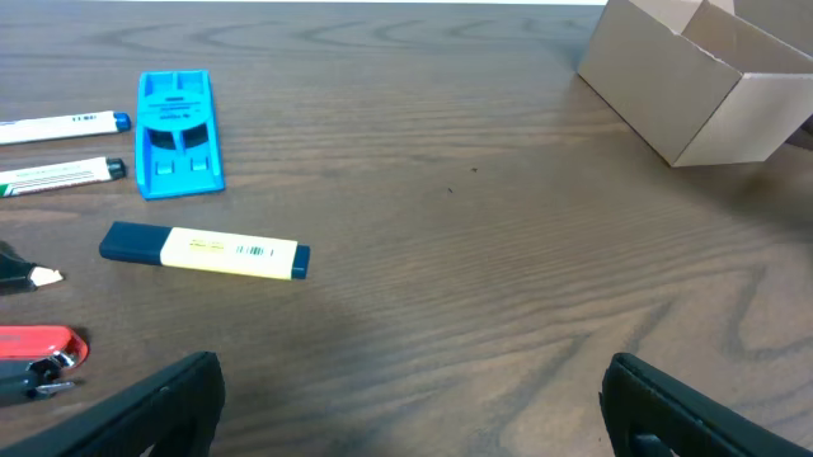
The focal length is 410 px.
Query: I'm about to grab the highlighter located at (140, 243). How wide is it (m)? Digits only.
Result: 0.023
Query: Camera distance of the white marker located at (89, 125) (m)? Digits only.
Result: 0.306
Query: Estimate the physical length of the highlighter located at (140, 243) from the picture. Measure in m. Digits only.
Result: 0.115
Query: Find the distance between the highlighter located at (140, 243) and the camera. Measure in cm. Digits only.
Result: 23.6
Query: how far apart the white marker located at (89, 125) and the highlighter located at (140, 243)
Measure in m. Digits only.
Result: 0.140
